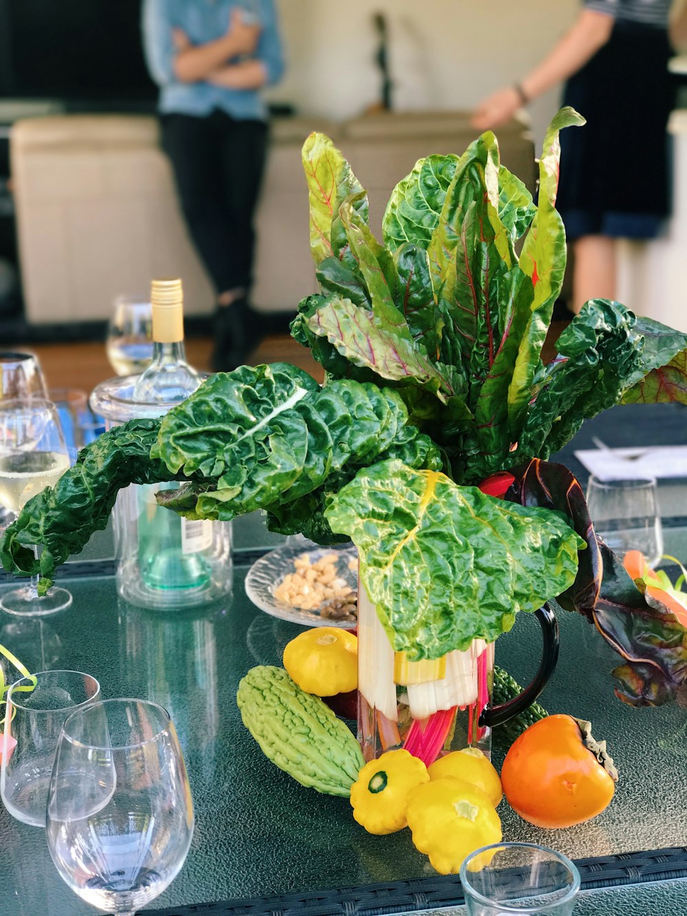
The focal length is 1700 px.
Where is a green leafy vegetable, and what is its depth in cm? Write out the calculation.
Location: (449, 557)
Edges: (326, 517), (562, 590)
Apparent size = √((562 - 326)² + (590 - 517)²) = 247 px
Real size ≈ 17.1 cm
Depth = focal length · real size / apparent size = 1700 · 17.1 / 247 = 117.7 cm
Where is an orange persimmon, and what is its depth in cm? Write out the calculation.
Location: (558, 773)
Edges: (501, 773), (617, 773)
Apparent size = 617 - 501 = 116 px
Real size ≈ 8.5 cm
Depth = focal length · real size / apparent size = 1700 · 8.5 / 116 = 124.6 cm
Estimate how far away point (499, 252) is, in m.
1.259
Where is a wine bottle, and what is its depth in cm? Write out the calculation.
Location: (166, 389)
Edges: (166, 280), (172, 587)
Apparent size = √((172 - 166)² + (587 - 280)²) = 307 px
Real size ≈ 29.5 cm
Depth = focal length · real size / apparent size = 1700 · 29.5 / 307 = 163.4 cm
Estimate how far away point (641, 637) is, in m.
1.276
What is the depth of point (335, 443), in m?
1.203
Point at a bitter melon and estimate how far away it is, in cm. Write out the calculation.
Location: (299, 731)
Edges: (244, 676), (351, 785)
Apparent size = √((351 - 244)² + (785 - 676)²) = 153 px
Real size ≈ 11.8 cm
Depth = focal length · real size / apparent size = 1700 · 11.8 / 153 = 131.1 cm
